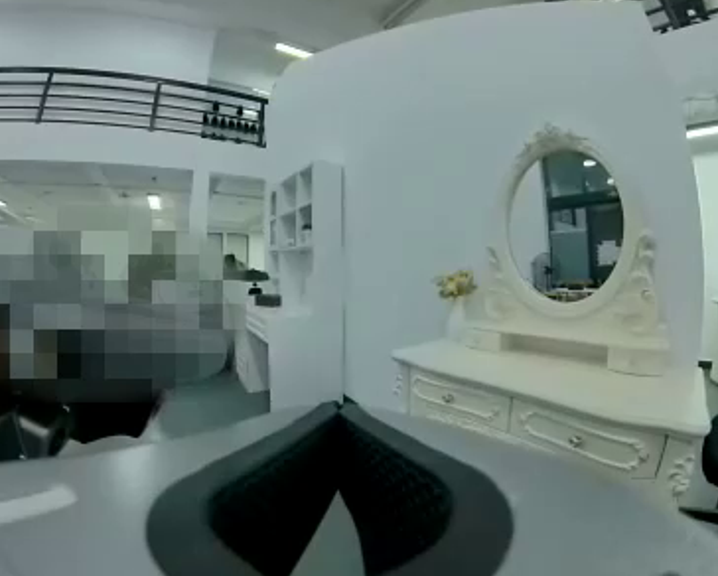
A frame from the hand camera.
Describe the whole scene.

A bright indoor space with white walls has an ornate cream-white piece of furniture with drawers and an oval mirror on the right, and a white unit with open shelves nearer the middle. A dark railing runs along an upper level at the top left, and part of the left side is hidden by pixelation. A grey and black gripper-like part fills the bottom of the view.

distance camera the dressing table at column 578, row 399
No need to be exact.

About 0.6 m.

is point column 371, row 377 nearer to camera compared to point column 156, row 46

Yes.

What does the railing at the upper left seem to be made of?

Dark-painted metal

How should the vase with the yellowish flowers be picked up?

Grip the vase gently around its body and lift it straight up, keeping it upright and clear of the flowers.

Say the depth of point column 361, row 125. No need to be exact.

About 1.9 m.

